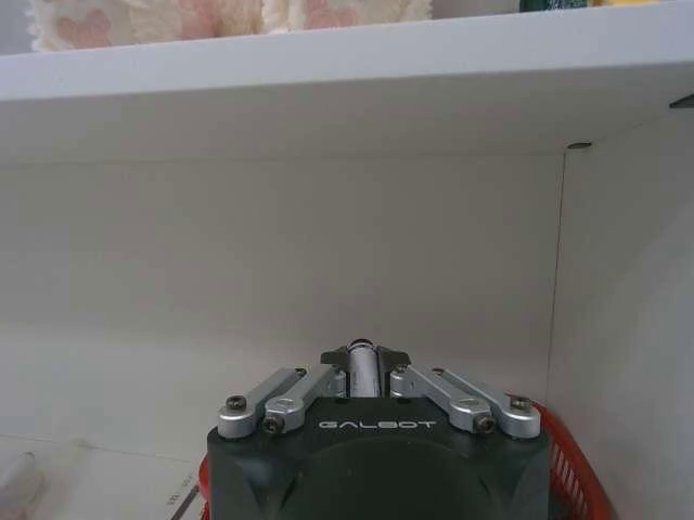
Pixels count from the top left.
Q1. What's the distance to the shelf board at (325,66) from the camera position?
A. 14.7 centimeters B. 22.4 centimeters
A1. A

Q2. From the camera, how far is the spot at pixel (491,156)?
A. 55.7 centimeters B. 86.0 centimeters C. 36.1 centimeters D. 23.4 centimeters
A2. C

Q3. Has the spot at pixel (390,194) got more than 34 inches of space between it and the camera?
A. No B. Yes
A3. A

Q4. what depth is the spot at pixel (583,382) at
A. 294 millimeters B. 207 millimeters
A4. A

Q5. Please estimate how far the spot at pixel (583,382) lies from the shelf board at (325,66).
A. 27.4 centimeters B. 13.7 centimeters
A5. A

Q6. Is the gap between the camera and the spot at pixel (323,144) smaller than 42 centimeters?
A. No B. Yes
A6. B

